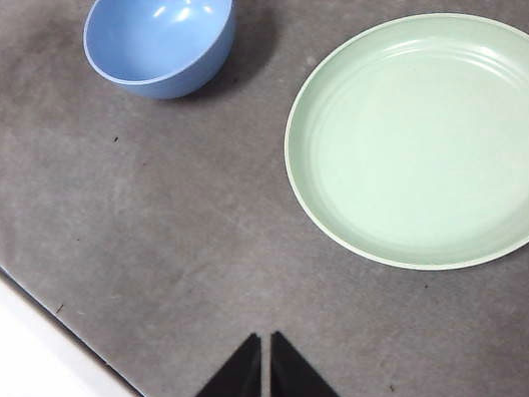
Distance from the fingertips to the green plate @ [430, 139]: 27.0 cm.
Distance from the fingertips to the blue bowl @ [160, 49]: 38.2 cm.
